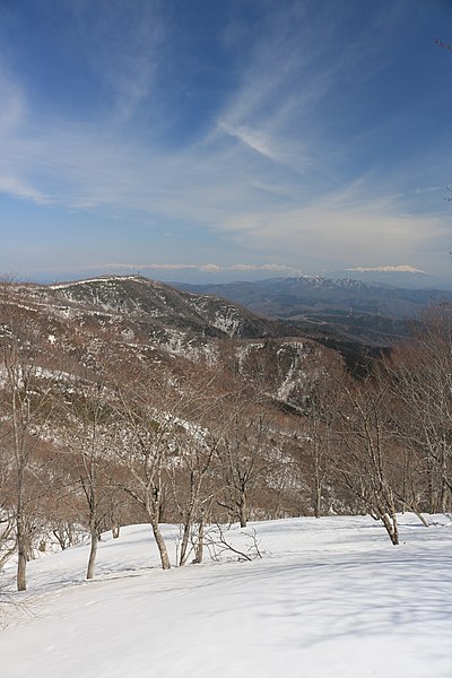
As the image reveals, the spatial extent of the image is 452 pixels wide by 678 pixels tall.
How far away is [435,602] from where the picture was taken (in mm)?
4441

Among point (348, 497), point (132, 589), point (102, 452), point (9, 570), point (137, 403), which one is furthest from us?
point (348, 497)

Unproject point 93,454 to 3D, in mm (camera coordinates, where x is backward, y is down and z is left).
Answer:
(-13109, 3561, 4082)

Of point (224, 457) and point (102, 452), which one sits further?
point (224, 457)

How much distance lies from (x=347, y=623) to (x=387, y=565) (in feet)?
8.31

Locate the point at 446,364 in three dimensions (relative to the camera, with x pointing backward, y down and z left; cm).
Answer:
(-2002, 119, -1037)

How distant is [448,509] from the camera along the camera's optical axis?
20.5m

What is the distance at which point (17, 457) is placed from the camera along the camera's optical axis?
508 inches

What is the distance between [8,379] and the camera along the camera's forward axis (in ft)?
42.5

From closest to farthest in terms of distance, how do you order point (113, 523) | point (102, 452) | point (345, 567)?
1. point (345, 567)
2. point (102, 452)
3. point (113, 523)

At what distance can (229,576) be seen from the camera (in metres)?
7.54

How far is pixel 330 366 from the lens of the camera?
5078 cm

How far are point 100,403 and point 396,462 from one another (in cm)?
1731

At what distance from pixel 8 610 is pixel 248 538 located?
900cm

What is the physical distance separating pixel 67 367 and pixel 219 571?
10008 mm

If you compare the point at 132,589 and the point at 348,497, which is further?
the point at 348,497

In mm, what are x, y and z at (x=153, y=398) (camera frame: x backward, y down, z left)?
(-11148, 1551, 1906)

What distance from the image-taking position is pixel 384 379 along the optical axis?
2702 centimetres

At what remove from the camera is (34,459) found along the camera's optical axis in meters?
27.3

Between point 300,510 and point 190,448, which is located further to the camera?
point 300,510

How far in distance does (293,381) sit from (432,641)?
225 ft

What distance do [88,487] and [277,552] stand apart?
6.81m

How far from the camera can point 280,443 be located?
38.8 meters
